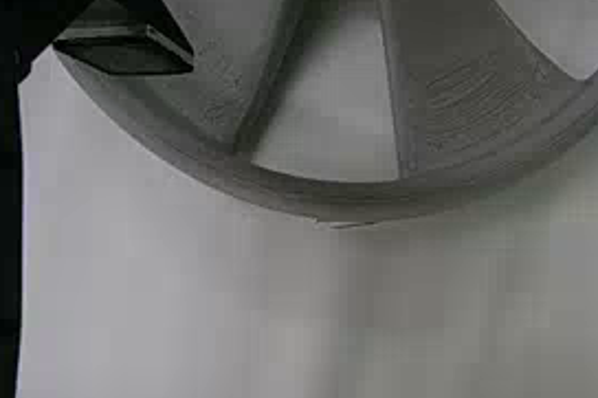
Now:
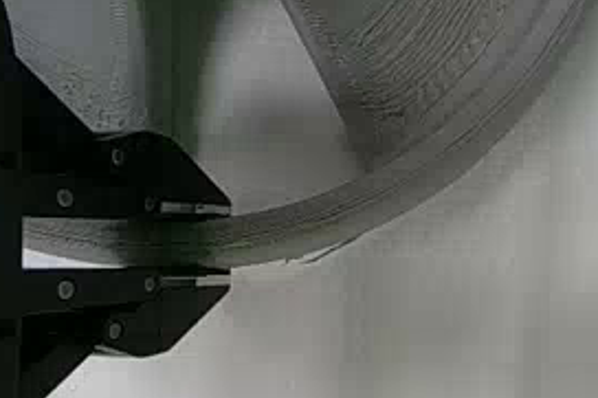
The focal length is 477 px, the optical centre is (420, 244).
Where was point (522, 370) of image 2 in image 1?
[491, 311]
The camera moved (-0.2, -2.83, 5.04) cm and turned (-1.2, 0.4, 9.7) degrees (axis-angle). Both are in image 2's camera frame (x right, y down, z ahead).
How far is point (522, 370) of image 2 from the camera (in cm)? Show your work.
Same point in image 1: (491, 311)
Lens distortion: small
With the camera's turn undone = (491, 311) rotated by (1.2, -0.4, -9.7) degrees = (497, 288)
Shift in y = 288 - 370 = -82 px
Pixels from centre = 288 - 244 = 44 px
Depth = (focal length * move down - pixels from centre * move ahead) / shift = (477 * (-2.83) - 44 * 5.04) / (-82) = (-1349.91 - 221.76) / (-82) = -1571.67 / (-82) = 19.2 cm
